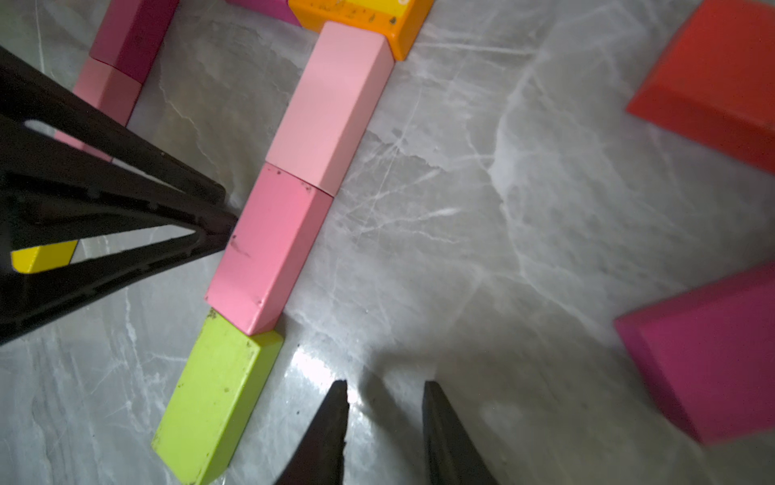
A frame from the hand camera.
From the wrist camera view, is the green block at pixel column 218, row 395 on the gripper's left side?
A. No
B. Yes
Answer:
B.
